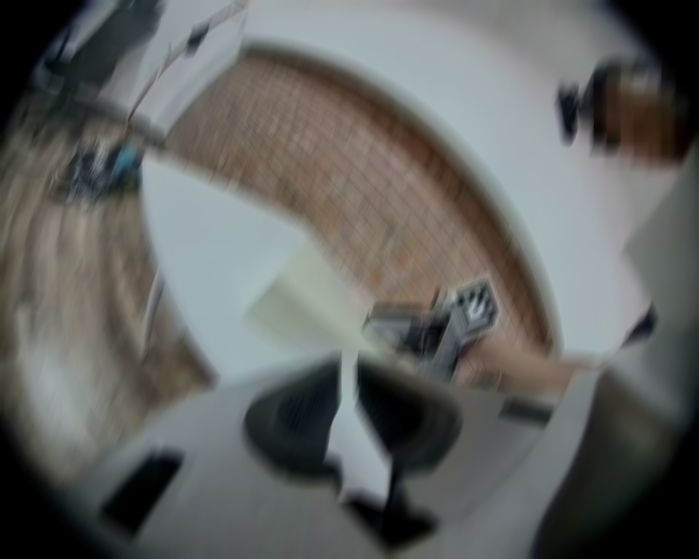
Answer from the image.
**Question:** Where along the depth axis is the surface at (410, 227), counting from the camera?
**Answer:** 63.2 centimetres

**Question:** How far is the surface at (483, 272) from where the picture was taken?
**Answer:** 59.5 centimetres

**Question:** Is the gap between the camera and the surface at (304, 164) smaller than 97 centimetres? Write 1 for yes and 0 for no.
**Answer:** 1

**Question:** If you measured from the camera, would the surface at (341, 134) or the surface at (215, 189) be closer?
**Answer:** the surface at (215, 189)

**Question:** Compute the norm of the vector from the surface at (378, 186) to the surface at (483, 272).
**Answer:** 58.3 centimetres

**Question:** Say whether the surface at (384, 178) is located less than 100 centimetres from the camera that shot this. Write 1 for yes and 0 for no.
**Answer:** 1

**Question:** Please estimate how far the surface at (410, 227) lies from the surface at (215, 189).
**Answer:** 63.6 centimetres

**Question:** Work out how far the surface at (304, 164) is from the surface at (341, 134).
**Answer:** 22.9 centimetres

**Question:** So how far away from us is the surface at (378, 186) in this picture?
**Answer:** 63.8 centimetres

